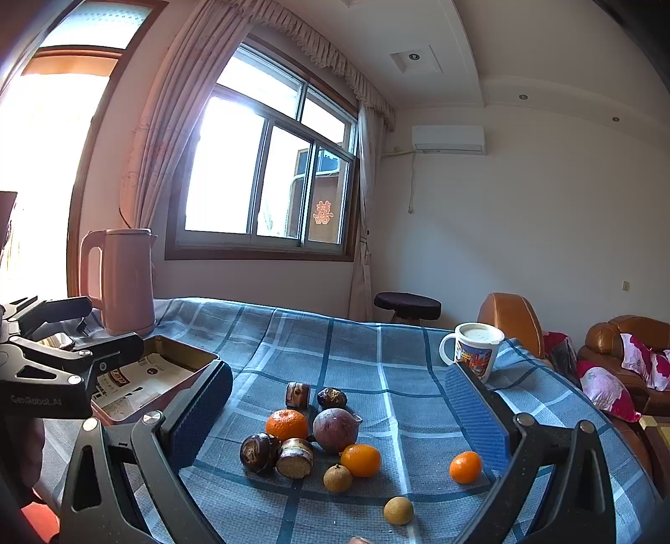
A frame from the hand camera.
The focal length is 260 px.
The point at (506, 182) and the point at (532, 352): which of them is farther from the lens? -> The point at (506, 182)
How much extra distance from the camera does the point at (318, 124) have compared with the point at (255, 105), in feet? -> 2.2 ft
Where along the depth axis is the point at (247, 285), counting from the camera, in feet? -> 5.2 ft
distance camera the point at (344, 400)
Answer in feet. -> 1.1 ft
Give me the depth of the point at (448, 84). Answer in feet. -> 5.8 ft
The point at (448, 84) from the point at (255, 105), distance, in feet? -> 6.2 ft
